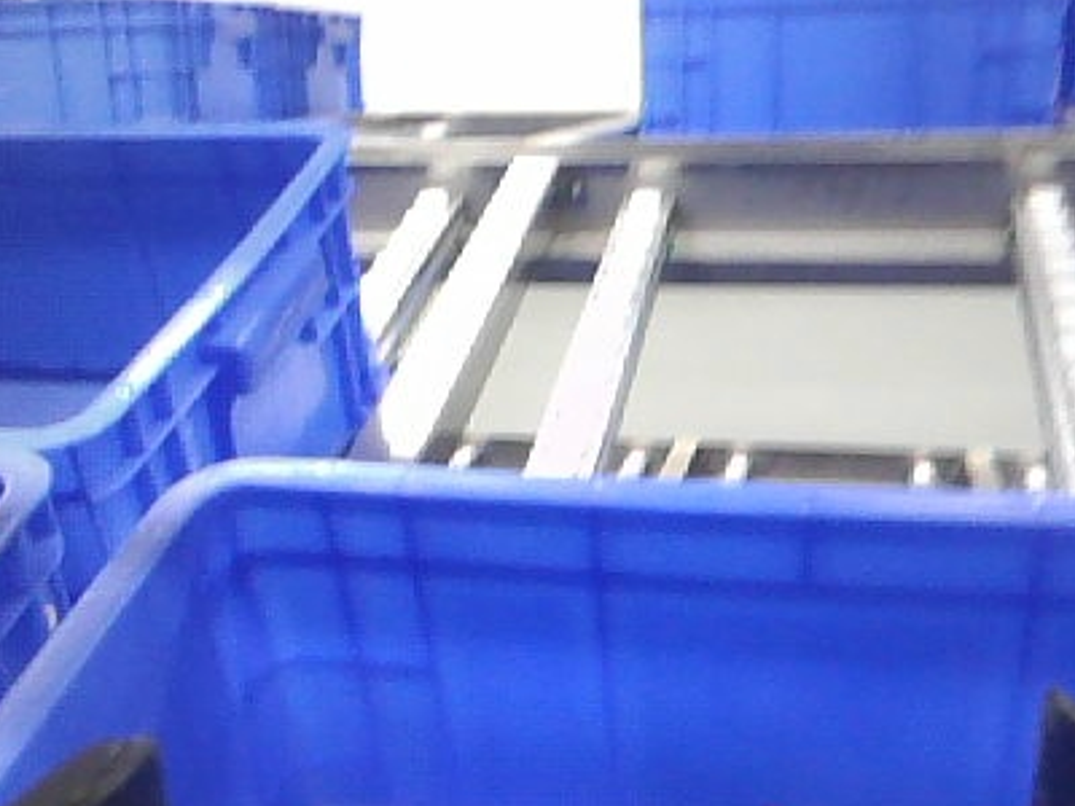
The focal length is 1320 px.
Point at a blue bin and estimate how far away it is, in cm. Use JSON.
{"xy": [923, 47], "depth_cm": 134.8}
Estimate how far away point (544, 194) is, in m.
1.035
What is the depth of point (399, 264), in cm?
100.0
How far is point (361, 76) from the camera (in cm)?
200.5
